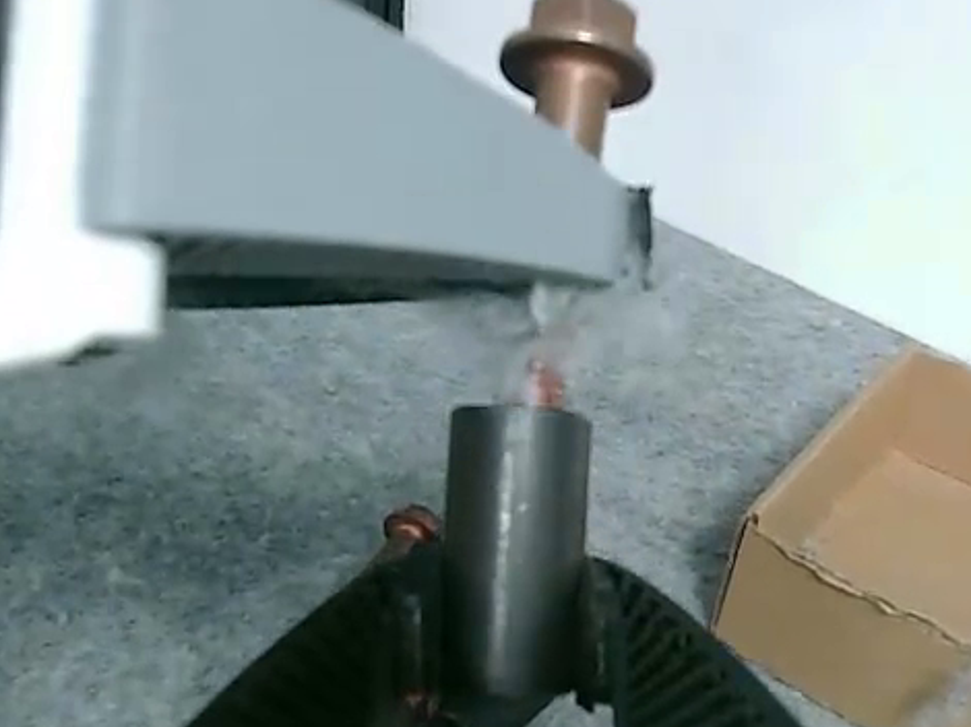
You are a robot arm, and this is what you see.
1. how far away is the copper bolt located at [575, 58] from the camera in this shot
0.128 m
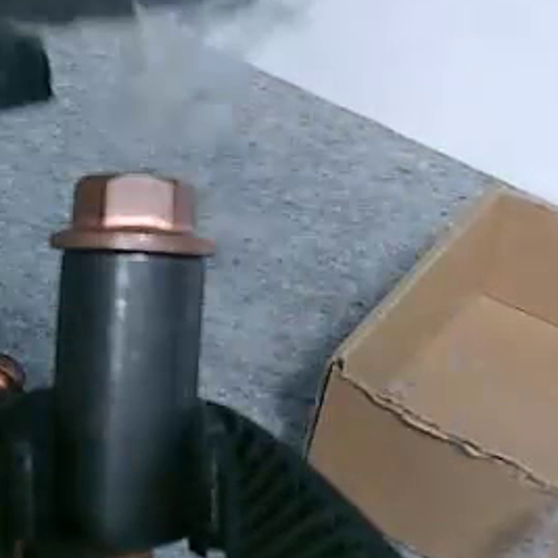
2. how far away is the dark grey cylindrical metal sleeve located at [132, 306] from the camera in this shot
0.107 m
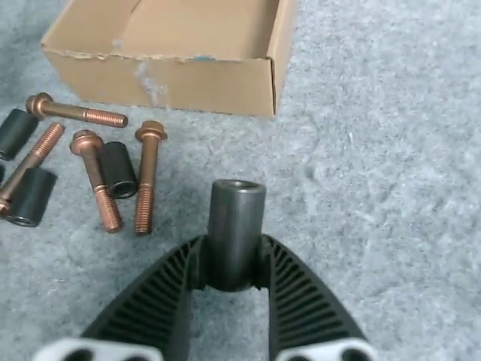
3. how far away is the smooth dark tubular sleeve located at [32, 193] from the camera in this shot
0.208 m
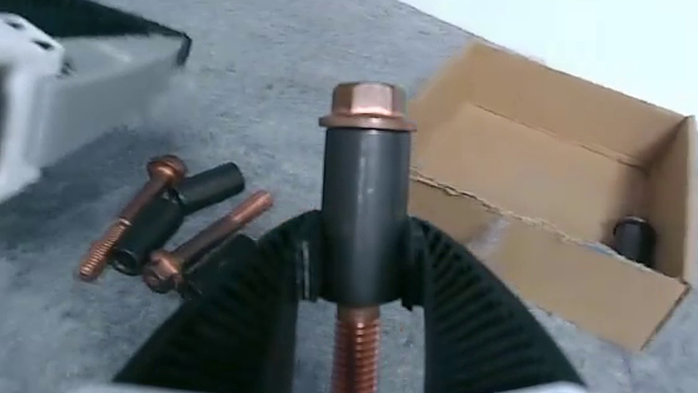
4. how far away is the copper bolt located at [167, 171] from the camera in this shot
0.288 m
